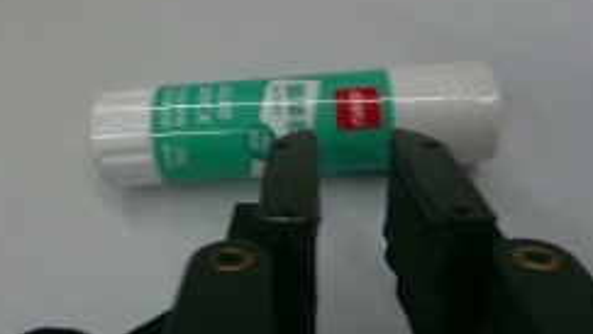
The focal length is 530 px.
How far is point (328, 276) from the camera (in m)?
0.128
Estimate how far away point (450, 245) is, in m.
0.074
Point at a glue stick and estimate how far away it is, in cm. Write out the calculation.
Position in the image: (179, 132)
Endpoints: (91, 141), (500, 109)
Size in pixels = sqrt((500 - 91)^2 + (141 - 109)^2) = 410 px
Real size: about 9.8 cm
Distance from the camera = focal length * real size / size in pixels = 530 * 9.8 / 410 = 12.7 cm
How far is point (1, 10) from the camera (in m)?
0.179
